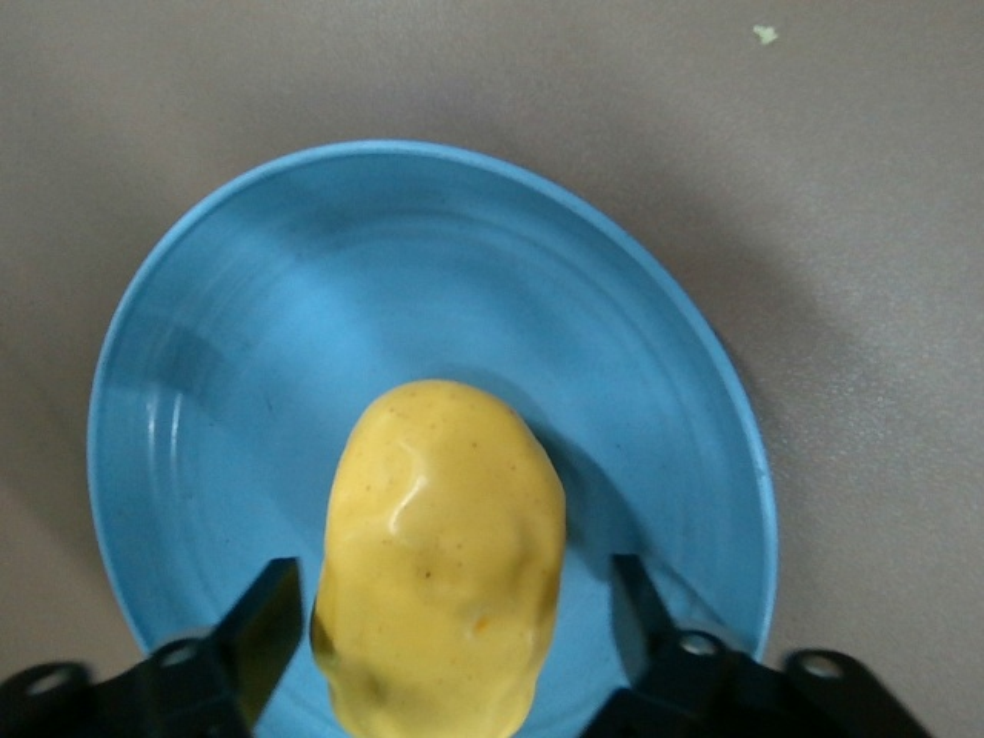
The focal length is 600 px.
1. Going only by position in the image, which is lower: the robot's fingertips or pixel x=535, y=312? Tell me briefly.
The robot's fingertips are lower in the image.
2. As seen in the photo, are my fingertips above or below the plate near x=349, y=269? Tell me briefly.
The fingertips appear below the plate near x=349, y=269 in the photo.
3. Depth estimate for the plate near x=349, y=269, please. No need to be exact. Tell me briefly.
Around 159 mm.
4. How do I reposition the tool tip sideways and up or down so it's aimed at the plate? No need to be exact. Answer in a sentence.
Jog 28 mm to the left and 87 mm up.
